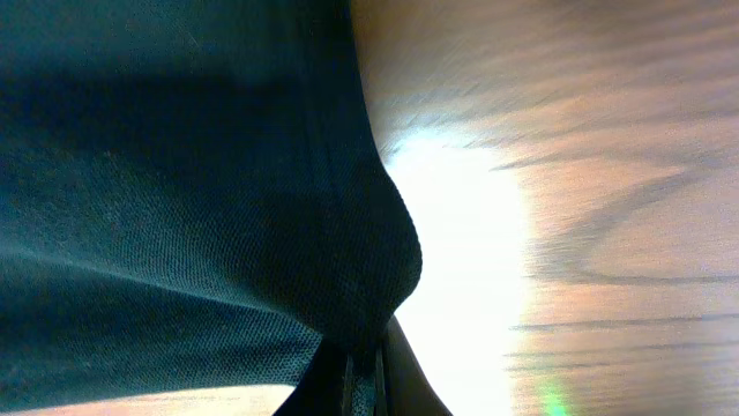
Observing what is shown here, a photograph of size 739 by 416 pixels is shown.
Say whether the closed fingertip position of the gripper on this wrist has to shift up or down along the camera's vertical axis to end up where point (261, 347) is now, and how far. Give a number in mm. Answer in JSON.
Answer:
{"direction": "down", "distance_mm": 23}

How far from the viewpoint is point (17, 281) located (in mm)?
154

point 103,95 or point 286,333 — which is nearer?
point 103,95

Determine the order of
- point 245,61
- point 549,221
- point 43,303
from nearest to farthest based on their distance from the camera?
point 245,61, point 549,221, point 43,303

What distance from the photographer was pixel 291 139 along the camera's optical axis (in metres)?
0.118

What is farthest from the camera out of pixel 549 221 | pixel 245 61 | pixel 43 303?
pixel 43 303

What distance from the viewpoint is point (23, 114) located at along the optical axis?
0.390ft

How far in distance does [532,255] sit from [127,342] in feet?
0.566

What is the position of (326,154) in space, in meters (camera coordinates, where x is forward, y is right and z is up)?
(0.119, -0.013, 0.016)

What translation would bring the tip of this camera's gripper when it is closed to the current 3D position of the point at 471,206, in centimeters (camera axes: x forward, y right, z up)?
(3.8, 3.7, 3.5)

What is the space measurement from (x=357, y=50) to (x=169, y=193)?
77mm

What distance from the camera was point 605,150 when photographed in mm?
120

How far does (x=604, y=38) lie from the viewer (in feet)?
0.339

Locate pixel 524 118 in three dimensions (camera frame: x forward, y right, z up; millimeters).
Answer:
(116, 49, 27)

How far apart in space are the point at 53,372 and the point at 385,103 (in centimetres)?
19.3

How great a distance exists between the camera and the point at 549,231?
136 millimetres

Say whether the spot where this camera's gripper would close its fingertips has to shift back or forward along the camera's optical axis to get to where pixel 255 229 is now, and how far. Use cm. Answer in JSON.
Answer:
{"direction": "forward", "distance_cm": 2.7}

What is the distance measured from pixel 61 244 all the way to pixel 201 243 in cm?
5.8

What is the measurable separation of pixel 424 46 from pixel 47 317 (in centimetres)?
18.7

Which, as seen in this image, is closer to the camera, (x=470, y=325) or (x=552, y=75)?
(x=552, y=75)

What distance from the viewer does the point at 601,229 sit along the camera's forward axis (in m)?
0.134

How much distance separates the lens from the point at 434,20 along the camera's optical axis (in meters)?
0.104

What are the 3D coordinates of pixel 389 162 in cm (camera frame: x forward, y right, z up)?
(12.6, 0.8, 1.5)

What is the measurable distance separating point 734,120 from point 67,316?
0.836 ft

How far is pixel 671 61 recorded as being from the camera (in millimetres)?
106

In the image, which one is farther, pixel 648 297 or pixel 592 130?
pixel 648 297

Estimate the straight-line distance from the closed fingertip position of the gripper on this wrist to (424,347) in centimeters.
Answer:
8.5
